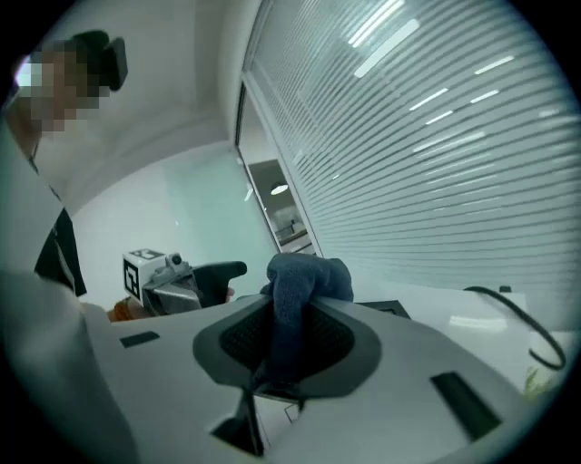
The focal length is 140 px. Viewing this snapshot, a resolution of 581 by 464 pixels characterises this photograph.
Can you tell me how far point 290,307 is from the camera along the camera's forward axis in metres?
0.088

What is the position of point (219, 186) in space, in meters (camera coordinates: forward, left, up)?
(1.390, 0.805, 0.480)

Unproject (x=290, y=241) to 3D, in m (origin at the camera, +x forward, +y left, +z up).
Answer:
(1.780, 0.018, -0.162)

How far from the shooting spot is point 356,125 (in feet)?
1.042

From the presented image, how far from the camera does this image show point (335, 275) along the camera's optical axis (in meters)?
0.104

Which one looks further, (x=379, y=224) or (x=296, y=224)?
(x=296, y=224)

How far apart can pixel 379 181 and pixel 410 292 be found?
0.357 m

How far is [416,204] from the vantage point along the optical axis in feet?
0.874

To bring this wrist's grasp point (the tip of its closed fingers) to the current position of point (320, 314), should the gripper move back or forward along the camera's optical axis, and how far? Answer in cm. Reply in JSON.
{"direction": "back", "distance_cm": 2.7}

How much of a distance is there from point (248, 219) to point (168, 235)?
875 millimetres

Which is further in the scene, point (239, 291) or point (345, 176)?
point (239, 291)

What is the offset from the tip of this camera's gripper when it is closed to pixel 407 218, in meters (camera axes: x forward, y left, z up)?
(0.191, -0.312, 0.080)

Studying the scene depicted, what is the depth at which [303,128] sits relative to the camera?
1.612 ft

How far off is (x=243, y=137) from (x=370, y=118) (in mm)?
1717

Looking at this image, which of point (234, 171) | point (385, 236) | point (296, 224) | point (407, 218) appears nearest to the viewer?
point (407, 218)

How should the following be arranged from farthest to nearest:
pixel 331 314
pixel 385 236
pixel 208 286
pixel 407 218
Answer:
pixel 385 236 → pixel 407 218 → pixel 208 286 → pixel 331 314

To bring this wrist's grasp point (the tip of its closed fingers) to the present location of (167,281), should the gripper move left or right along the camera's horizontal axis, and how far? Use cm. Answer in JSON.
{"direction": "left", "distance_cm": 17.2}

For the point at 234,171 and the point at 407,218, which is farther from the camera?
the point at 234,171

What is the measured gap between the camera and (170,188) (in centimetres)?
117.9

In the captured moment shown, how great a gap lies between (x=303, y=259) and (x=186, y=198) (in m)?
1.642

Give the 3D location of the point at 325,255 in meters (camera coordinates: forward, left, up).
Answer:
(0.687, -0.175, -0.134)

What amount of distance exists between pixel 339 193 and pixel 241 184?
1.317 meters

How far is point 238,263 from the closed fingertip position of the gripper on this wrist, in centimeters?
14.8

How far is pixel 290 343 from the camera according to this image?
83 millimetres

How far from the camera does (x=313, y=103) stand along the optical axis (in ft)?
1.295

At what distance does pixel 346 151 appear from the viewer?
386mm

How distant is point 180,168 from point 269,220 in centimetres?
122.3
